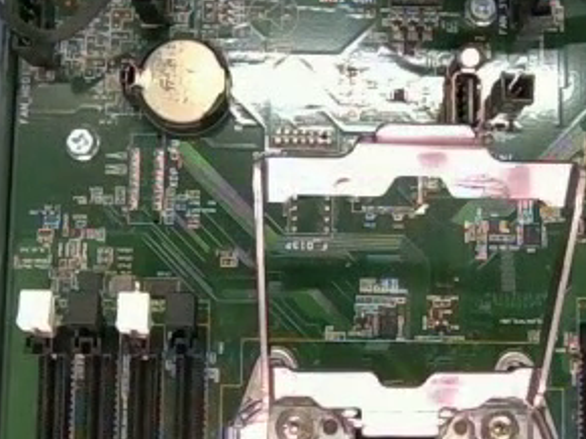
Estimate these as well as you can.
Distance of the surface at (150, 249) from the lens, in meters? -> Looks like 0.191 meters.
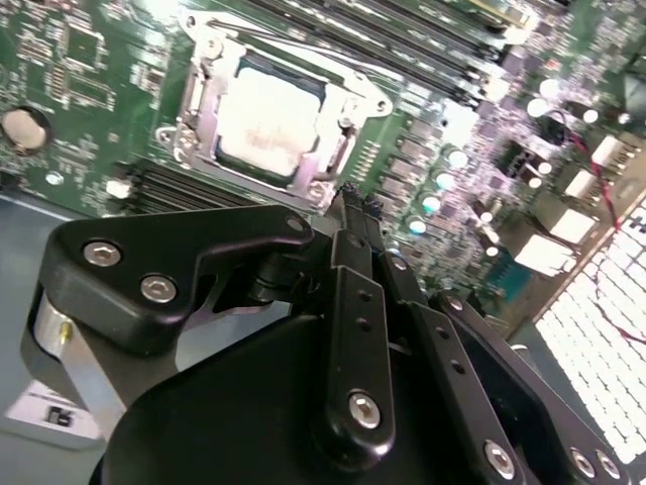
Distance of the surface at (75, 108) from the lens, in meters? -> Looks like 0.198 meters.
